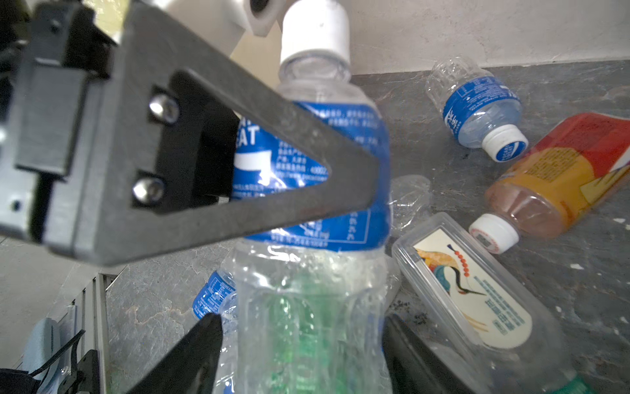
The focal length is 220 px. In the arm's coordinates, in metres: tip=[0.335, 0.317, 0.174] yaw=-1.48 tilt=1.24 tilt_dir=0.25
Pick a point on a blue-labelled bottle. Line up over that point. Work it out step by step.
Blue-labelled bottle: pixel (477, 104)
Where the gripper would land: (374, 369)
Gap right in the image: about 0.172 m
Gap up in the image: about 0.201 m
Image right, in the arm's axes = (cos(yaw), sin(yaw)) = (cos(-1.48), sin(-1.48)) = (0.091, -0.996)
Image up, in the arm's axes = (-sin(yaw), cos(yaw)) = (0.996, 0.091)
Move = gap right * image right + gap up * image up = 0.172 * (0.091, -0.996) + 0.201 * (0.996, 0.091) = (0.216, -0.153) m
Goal = tip + move = (0.335, 0.317) + (0.216, -0.153) = (0.551, 0.164) m
Distance to move = sqrt(0.216^2 + (-0.153)^2) = 0.265 m
Lined up before moving (within 0.02 m)? 0.265 >= 0.02, so no
